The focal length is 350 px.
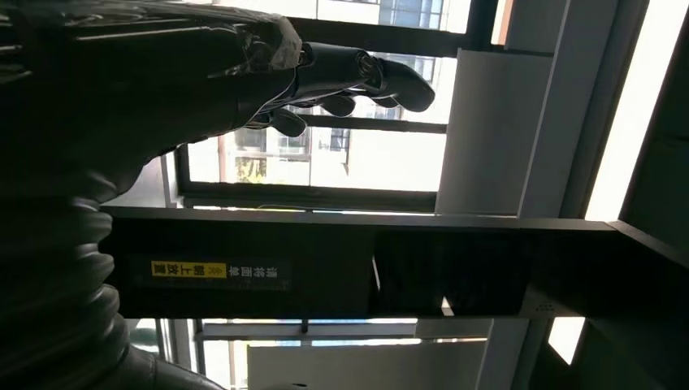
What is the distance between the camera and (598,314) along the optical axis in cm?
49.9
